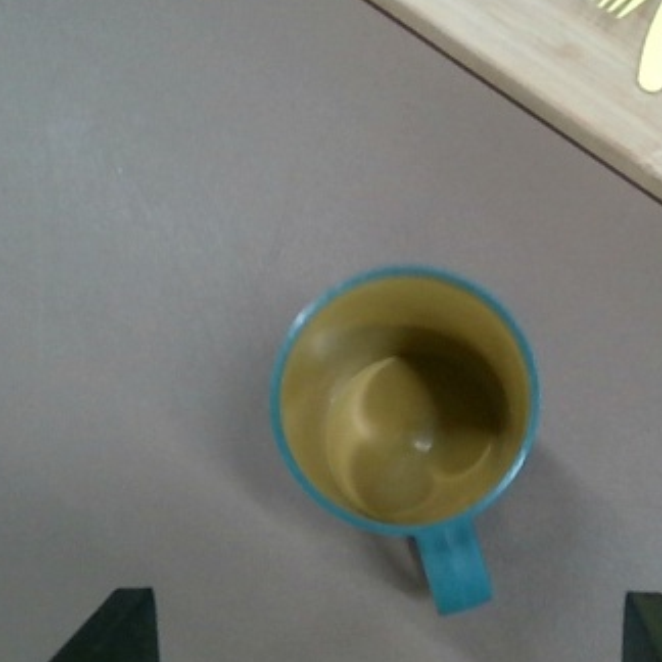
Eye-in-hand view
If detections are sorted by top-left-origin y in descending order, which comes first, the cup or the handle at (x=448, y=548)?
Answer:
the handle
Which side of centre would the handle appear on in a copy of this photo wrongly mirrored left-to-right once, left or right?
Answer:
left
Suppose a robot must pull the handle, not push it, so it ends up further off-centre in the image. Which side of the handle should the gripper hold, left or right?
Answer:
right
